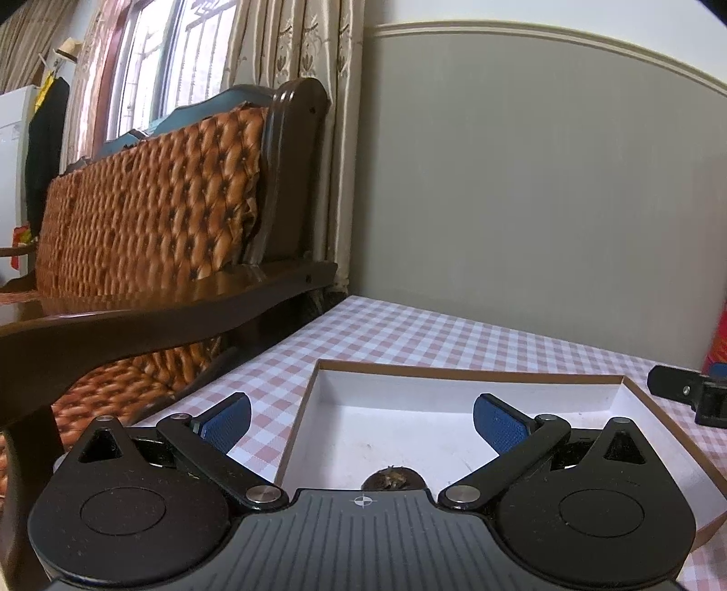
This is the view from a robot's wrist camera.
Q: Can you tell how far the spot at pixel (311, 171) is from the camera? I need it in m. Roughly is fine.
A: 0.57
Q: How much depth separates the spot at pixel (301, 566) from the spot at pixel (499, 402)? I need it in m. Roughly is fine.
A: 0.08
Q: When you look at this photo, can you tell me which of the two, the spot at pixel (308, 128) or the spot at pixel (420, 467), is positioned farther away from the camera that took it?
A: spot at pixel (308, 128)
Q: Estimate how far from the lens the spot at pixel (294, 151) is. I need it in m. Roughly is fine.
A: 0.50
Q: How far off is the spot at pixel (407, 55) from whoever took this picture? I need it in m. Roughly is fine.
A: 0.51
